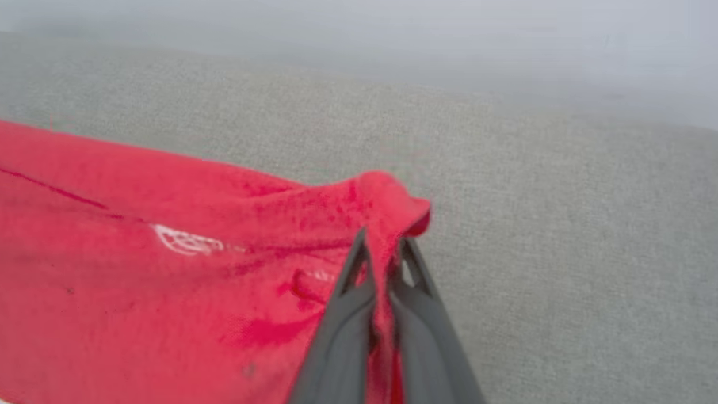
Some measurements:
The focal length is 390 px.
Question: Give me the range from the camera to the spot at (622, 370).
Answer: about 8.5 in

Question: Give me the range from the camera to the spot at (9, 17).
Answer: about 26.1 in

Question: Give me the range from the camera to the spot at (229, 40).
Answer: about 22.2 in

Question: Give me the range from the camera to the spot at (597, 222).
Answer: about 10.4 in

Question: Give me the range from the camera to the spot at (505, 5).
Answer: about 16.2 in

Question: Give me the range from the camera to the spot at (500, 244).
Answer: about 10.2 in

